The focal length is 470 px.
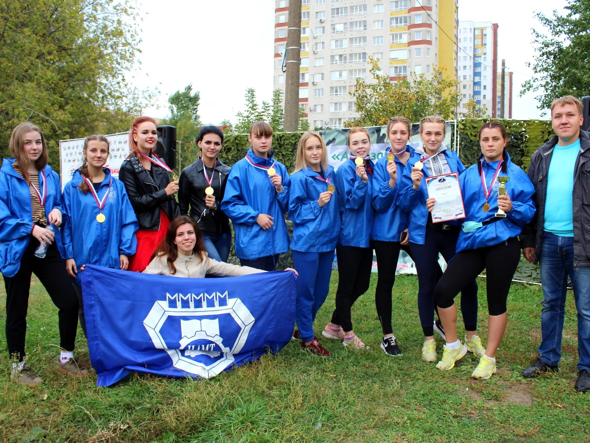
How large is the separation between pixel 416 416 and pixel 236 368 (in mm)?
1422

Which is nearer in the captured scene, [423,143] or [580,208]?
[580,208]

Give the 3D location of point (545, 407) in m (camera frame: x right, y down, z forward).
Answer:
(1.74, 1.29, 3.26)

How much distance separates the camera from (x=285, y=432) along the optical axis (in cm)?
292

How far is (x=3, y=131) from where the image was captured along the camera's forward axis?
16576mm

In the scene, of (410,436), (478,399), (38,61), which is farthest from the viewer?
(38,61)

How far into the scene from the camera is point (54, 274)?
3794mm

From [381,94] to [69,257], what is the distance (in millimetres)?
18672

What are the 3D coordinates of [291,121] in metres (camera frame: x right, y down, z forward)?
(-0.06, -1.85, 8.79)

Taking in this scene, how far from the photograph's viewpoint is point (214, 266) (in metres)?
4.14

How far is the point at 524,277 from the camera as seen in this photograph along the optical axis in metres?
7.02

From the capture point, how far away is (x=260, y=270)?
13.7 feet

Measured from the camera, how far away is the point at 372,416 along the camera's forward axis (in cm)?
315

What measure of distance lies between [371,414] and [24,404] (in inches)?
95.0

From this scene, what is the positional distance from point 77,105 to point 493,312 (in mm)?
18754

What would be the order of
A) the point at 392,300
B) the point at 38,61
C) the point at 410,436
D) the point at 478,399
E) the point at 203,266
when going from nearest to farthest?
1. the point at 410,436
2. the point at 478,399
3. the point at 203,266
4. the point at 392,300
5. the point at 38,61

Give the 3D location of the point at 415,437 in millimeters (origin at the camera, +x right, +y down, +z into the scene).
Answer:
(743, 1329, 2901)

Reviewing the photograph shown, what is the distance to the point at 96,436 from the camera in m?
2.90

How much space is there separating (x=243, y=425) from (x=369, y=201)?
7.00 feet

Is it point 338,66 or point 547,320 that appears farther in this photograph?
point 338,66

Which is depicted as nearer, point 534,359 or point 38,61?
point 534,359

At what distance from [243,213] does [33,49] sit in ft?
53.7

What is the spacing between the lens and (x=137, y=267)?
161 inches
